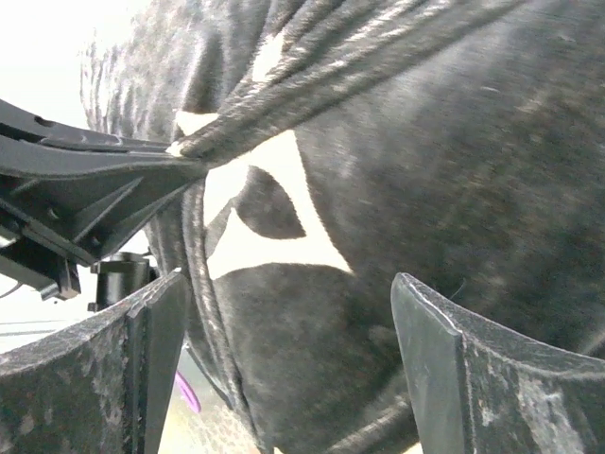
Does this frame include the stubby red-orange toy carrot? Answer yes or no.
No.

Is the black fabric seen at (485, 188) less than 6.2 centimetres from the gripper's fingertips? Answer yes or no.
No.

